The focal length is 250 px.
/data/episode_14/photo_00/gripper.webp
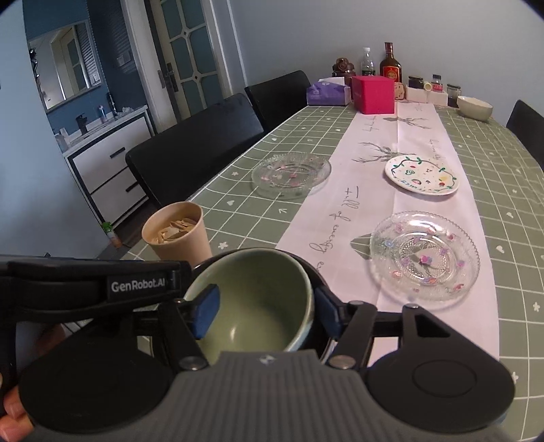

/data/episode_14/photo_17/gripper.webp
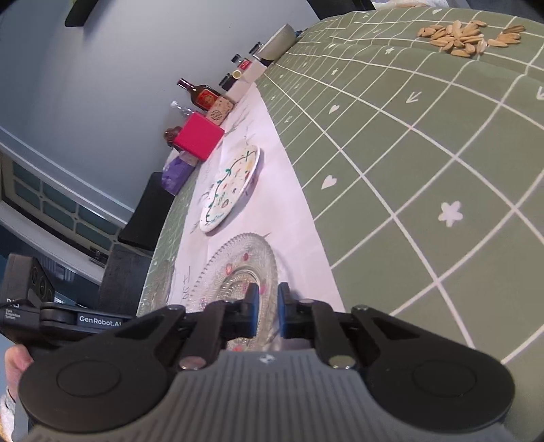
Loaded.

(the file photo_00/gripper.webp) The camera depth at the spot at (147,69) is 1.457 meters.
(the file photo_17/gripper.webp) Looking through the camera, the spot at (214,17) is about 0.725 meters away.
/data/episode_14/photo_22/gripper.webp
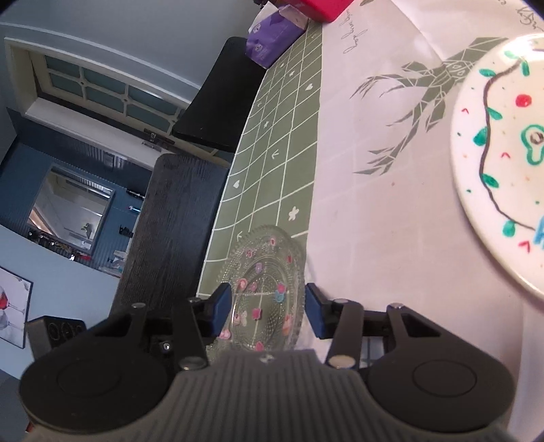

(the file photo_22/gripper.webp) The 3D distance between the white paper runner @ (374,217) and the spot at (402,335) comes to 0.089 meters.
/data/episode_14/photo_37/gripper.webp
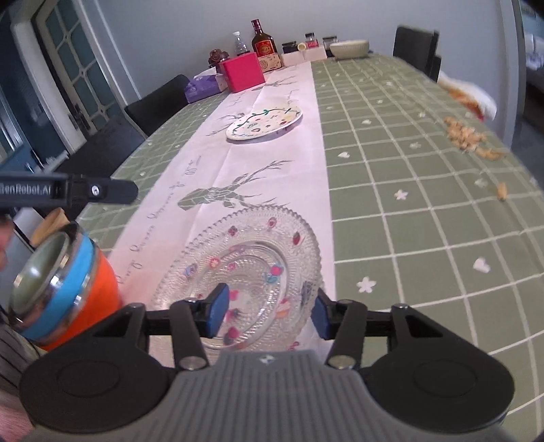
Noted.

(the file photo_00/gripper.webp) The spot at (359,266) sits 0.280 meters from the camera.
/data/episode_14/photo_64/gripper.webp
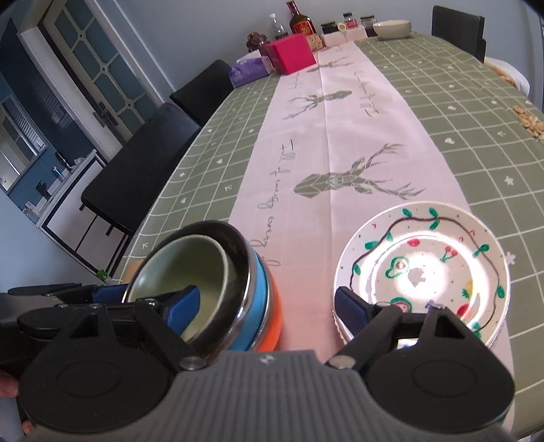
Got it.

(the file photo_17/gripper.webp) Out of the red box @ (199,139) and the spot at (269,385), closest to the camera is the spot at (269,385).
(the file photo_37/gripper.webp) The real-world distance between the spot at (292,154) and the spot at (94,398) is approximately 0.338 meters.
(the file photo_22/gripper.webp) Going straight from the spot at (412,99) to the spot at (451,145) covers 0.062 meters.
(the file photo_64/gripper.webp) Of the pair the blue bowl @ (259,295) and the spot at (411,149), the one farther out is the spot at (411,149).
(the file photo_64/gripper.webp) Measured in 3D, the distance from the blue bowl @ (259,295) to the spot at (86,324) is 0.101 meters.
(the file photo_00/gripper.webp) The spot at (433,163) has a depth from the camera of 0.412 meters.
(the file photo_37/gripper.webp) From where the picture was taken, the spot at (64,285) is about 0.145 meters away.
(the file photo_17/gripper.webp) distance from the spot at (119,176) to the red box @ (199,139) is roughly 0.722 meters
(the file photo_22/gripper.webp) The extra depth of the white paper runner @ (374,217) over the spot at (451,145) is 0.043 meters.
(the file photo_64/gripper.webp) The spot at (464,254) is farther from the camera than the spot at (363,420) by 0.120 meters.
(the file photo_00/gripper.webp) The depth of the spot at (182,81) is 1.598 meters.
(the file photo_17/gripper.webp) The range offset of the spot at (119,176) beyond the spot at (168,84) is 0.261 meters.
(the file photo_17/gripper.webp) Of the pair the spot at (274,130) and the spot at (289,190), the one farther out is the spot at (274,130).
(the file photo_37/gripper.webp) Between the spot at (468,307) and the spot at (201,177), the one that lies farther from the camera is the spot at (201,177).
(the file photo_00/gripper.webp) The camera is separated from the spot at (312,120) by 0.709 meters.
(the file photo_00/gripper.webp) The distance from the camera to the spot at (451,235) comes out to 0.281 meters.
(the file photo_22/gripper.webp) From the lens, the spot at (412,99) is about 0.137 meters away.
